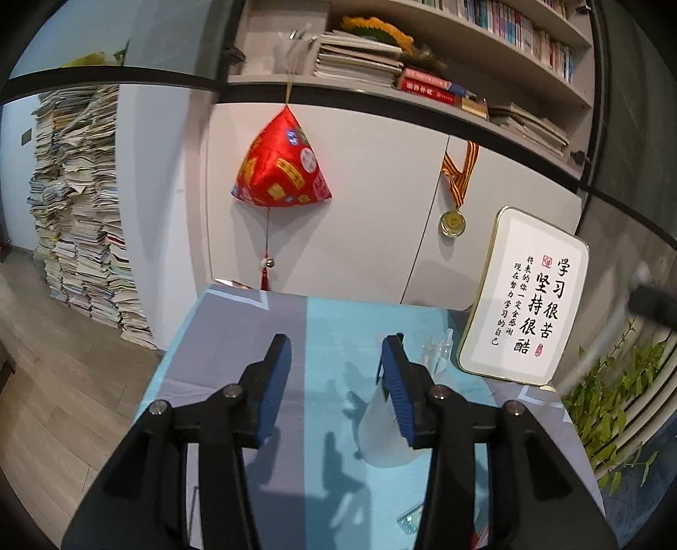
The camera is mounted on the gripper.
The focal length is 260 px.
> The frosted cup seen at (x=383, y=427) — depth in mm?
177
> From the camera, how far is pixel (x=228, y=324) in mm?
331
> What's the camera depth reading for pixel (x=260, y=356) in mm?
299
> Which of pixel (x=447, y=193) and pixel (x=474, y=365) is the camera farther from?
pixel (x=447, y=193)
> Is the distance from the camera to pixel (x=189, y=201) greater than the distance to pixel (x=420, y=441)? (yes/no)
Yes.
